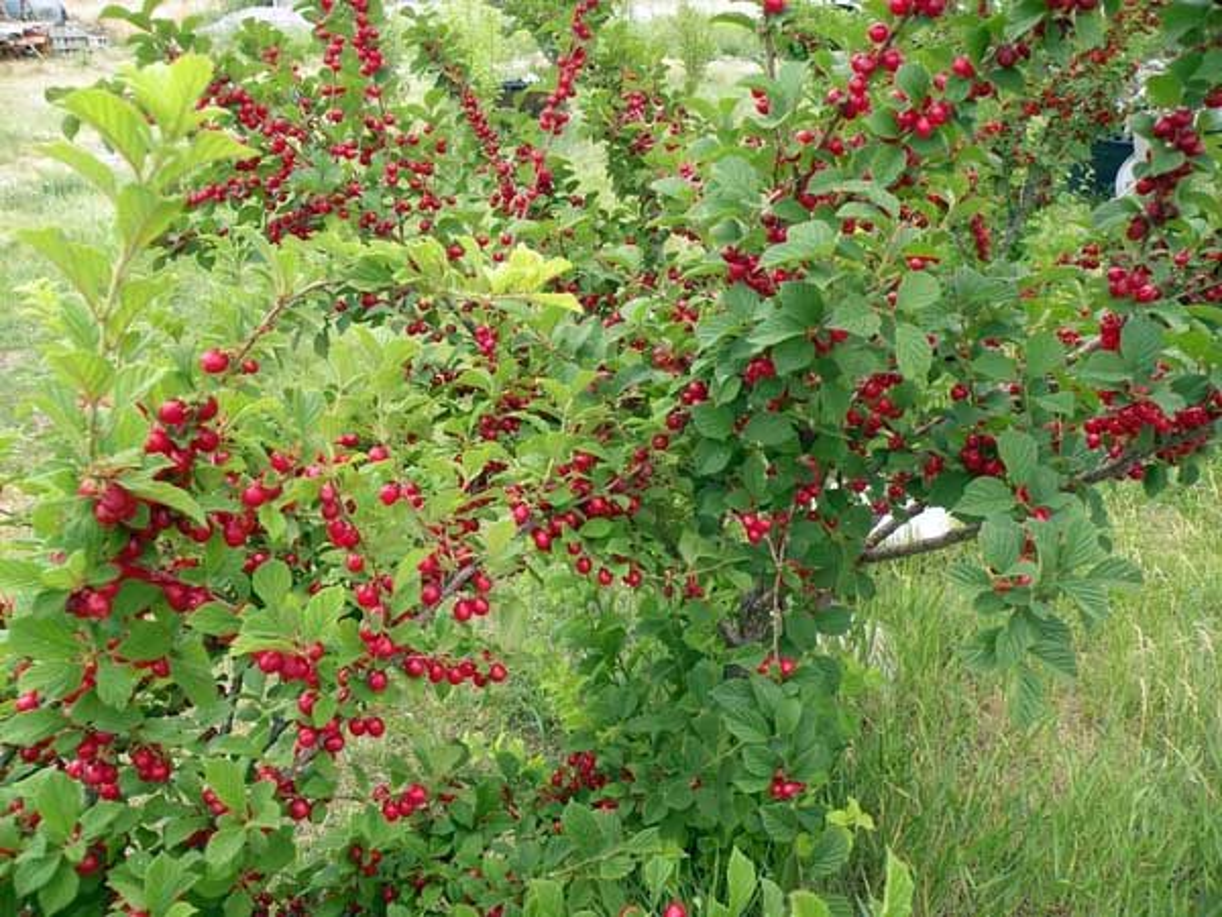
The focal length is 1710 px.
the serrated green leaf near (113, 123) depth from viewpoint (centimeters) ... 82
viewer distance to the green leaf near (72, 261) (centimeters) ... 87
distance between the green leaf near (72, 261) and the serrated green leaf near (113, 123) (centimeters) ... 9
